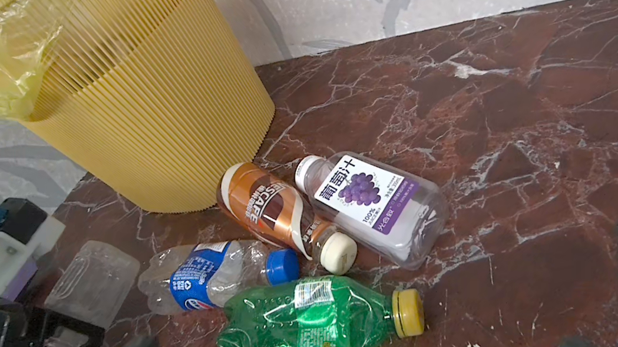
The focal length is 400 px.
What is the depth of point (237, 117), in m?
0.50
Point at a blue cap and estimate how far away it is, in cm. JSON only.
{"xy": [281, 267], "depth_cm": 35.7}
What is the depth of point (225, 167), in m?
0.49
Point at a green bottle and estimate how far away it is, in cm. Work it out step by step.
Position in the image: (309, 326)
Endpoints: (219, 336), (423, 319)
Size in pixels = sqrt((423 - 219)^2 + (336 - 319)^2) = 205 px
Real size: about 15.9 cm
Depth = focal length * real size / size in pixels = 400 * 15.9 / 205 = 31.0 cm
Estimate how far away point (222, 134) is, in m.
0.48
